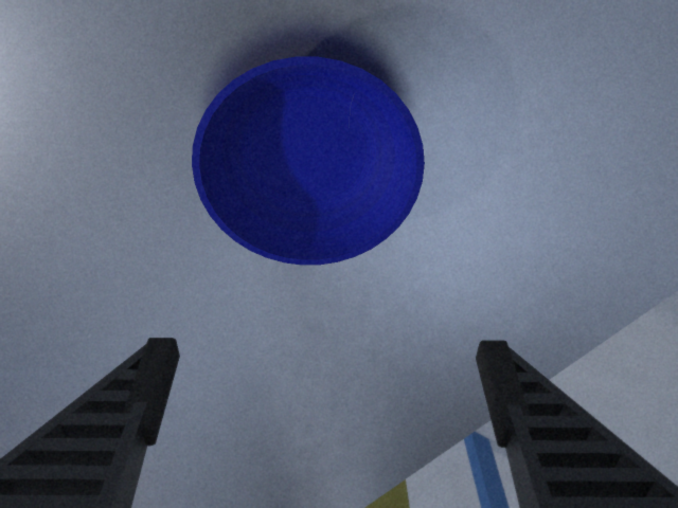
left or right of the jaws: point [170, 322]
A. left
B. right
A

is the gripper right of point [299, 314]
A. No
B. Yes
B

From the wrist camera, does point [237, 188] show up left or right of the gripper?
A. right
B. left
B

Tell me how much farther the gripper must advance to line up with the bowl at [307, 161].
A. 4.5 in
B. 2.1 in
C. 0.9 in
A

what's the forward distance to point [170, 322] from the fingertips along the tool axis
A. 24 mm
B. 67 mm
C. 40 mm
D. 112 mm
D

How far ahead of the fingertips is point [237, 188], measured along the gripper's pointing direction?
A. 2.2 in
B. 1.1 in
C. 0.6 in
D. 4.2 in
D

